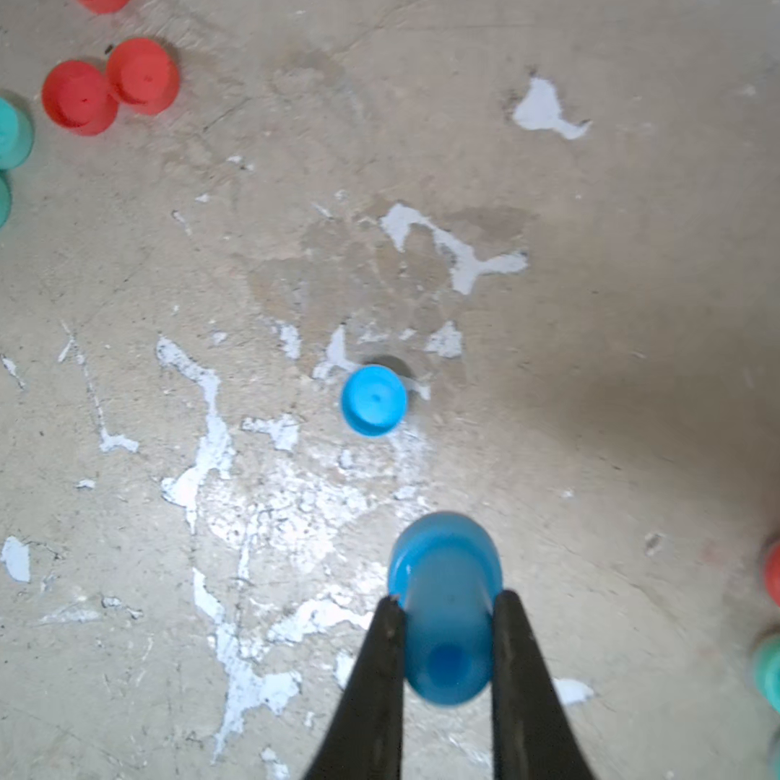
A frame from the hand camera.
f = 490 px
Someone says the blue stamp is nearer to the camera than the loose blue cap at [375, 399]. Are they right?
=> yes
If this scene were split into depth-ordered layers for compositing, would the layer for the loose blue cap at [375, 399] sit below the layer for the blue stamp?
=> yes
